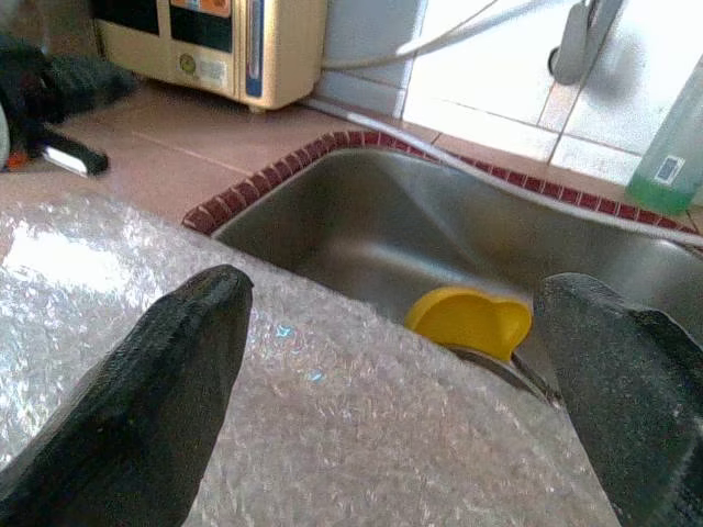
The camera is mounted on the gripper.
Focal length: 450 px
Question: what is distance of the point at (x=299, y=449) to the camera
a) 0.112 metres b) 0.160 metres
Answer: b

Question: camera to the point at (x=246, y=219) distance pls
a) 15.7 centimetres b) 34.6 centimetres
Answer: b

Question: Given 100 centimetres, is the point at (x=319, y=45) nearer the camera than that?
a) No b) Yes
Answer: b

